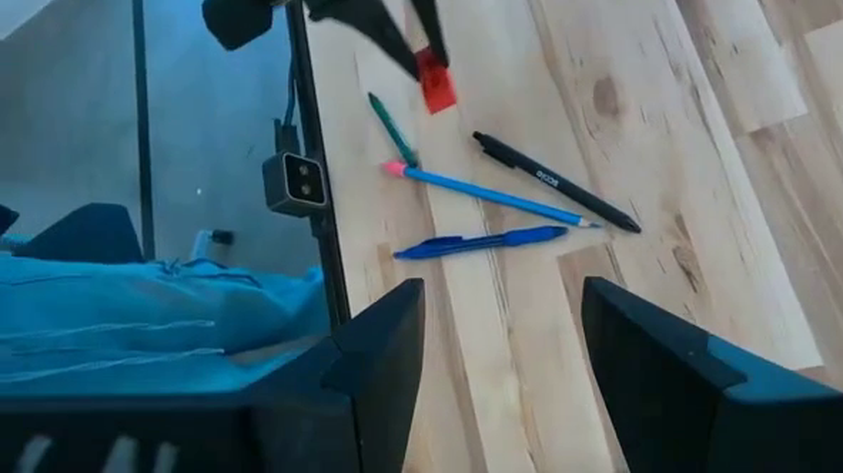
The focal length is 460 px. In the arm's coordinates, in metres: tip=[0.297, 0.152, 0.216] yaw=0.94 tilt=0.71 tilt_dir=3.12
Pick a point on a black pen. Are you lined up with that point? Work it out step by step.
Black pen: pixel (505, 154)
Going straight down, the gripper lands at: (631, 308)
Offset right in the image ≈ -0.083 m
Offset up in the image ≈ 0.117 m
Image right, in the arm's axes = (cos(yaw), sin(yaw)) = (cos(0.94), sin(0.94)) = (0.590, 0.808)
Image up, in the arm's axes = (-sin(yaw), cos(yaw)) = (-0.808, 0.590)
Move = offset right × image right + offset up × image up = -0.083 × (0.590, 0.808) + 0.117 × (-0.808, 0.590) = (-0.144, 0.002) m
New position = tip + move = (0.297, 0.152) + (-0.144, 0.002) = (0.153, 0.154) m
Distance to move = √((-0.144)² + 0.002²) = 0.144 m
Lined up (within 0.02 m)? 0.144 ≥ 0.02, so no
